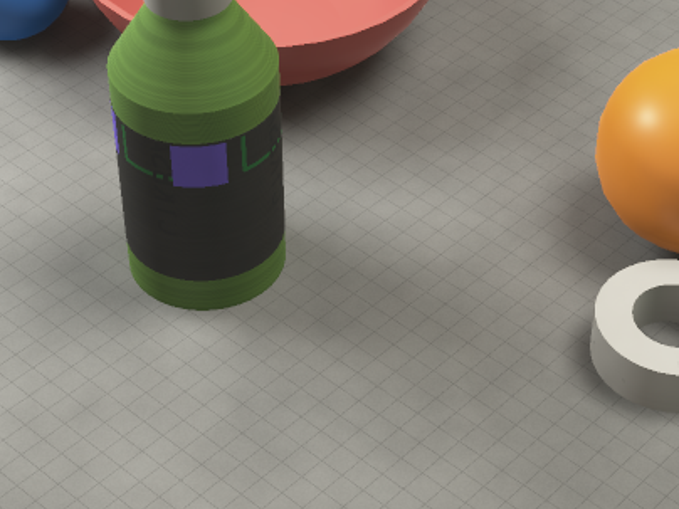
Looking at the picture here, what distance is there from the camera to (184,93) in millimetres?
608

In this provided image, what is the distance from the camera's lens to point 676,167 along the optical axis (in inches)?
25.35

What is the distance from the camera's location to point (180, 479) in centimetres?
61.2

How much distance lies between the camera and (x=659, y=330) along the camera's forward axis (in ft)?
2.17

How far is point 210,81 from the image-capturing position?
60.8 cm

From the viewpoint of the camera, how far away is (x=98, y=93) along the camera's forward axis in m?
0.77

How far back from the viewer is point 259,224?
65.5 cm

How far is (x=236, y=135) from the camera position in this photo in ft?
2.04

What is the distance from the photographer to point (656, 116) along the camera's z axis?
0.65 meters
